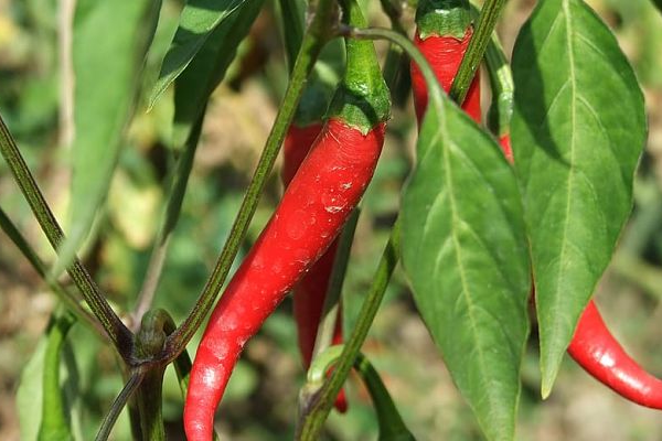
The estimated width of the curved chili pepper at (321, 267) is 0.5 inches.
